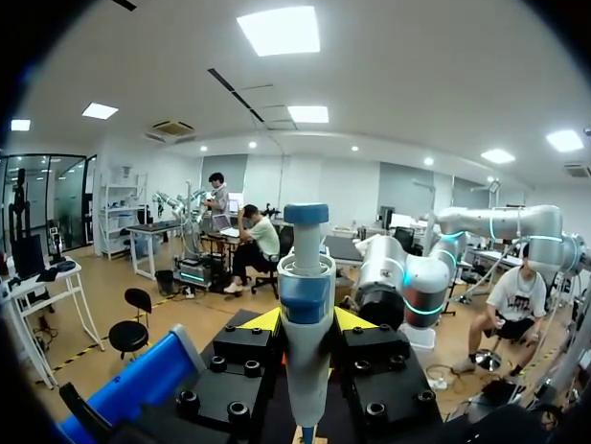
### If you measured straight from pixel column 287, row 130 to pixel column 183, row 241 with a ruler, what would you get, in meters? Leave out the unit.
2.69

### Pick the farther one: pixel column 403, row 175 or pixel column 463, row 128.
pixel column 403, row 175

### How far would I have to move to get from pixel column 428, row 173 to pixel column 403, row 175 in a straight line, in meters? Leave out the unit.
0.84

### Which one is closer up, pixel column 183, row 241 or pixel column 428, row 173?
pixel column 183, row 241

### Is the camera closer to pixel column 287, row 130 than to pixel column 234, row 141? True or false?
True.

